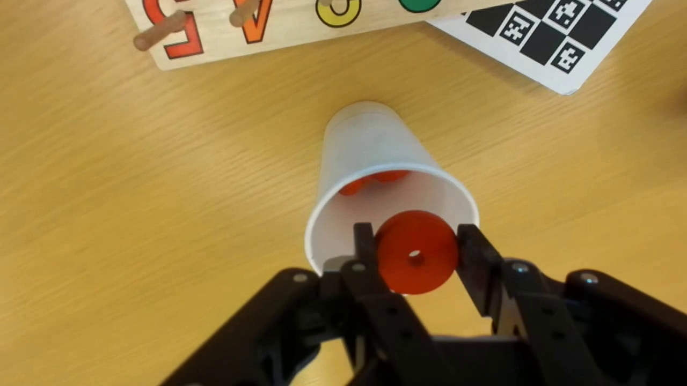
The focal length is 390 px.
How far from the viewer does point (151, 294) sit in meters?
0.358

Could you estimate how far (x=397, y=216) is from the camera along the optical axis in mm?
162

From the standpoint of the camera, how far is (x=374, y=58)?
250 mm

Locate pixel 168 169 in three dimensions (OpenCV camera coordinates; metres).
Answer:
(-0.127, -0.019, 0.283)

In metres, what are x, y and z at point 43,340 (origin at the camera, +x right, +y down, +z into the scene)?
(-0.293, 0.142, 0.384)

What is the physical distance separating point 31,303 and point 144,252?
0.411ft

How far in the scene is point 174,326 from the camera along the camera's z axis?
15.25 inches

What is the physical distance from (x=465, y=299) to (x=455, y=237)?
273 mm

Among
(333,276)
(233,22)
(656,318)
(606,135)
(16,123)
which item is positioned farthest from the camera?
(606,135)

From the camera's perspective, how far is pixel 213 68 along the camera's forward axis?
244mm

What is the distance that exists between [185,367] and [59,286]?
337 mm

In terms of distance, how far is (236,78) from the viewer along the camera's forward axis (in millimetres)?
249

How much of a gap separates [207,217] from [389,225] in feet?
0.648

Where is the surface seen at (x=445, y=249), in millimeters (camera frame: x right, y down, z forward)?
(42, 23, 164)

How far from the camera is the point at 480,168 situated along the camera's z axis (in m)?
0.310

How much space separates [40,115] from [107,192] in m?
0.065

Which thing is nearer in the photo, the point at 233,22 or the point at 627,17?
the point at 233,22

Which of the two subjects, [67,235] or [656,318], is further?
[67,235]

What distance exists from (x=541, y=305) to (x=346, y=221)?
15.2cm

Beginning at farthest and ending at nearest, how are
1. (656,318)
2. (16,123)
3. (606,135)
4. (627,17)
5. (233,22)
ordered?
(606,135) → (16,123) → (627,17) → (233,22) → (656,318)

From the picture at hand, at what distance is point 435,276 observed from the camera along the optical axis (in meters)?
0.166

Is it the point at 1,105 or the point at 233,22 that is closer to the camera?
the point at 233,22

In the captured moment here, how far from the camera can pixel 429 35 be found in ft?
0.803
